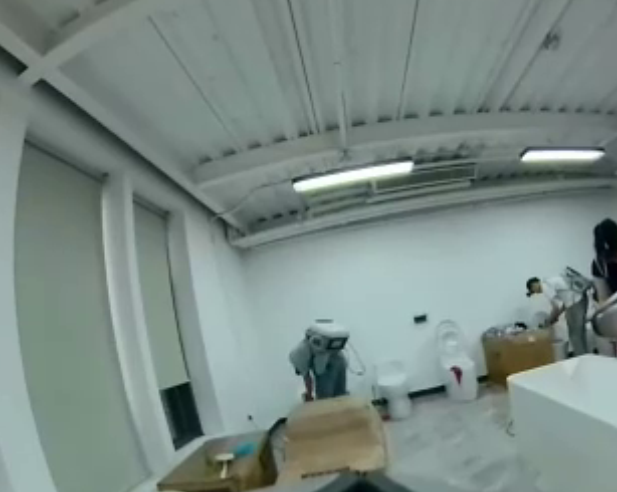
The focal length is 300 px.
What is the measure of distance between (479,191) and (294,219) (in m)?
2.305

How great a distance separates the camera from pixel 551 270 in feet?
10.915

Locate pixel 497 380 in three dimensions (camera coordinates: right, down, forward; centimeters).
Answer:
(223.4, 151.9, 288.4)

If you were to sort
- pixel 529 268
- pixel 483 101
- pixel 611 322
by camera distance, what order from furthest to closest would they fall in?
pixel 529 268 > pixel 483 101 > pixel 611 322

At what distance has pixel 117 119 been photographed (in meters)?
1.775

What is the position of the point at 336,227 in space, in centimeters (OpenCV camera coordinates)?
(34.9, -23.4, 389.7)

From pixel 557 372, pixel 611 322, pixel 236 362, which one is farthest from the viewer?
pixel 236 362

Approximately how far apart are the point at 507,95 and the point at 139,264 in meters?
3.280

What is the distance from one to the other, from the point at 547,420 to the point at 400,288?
100.85 inches

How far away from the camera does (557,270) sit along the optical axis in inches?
130.36

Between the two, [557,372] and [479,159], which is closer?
[557,372]

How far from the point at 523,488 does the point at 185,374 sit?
2.610 meters

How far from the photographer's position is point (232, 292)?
131.99 inches

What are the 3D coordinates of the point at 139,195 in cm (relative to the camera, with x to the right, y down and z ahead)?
(-133.9, -44.1, 240.0)

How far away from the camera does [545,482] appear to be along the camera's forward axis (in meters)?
0.979

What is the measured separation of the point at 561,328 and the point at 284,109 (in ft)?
12.035

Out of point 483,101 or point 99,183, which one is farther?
point 483,101

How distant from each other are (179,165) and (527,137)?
11.174ft

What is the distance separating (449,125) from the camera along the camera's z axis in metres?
2.496

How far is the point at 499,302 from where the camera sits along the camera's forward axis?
10.993 ft

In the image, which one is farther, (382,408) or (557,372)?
(382,408)

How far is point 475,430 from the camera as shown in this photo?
1.925 metres

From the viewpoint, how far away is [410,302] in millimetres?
3537
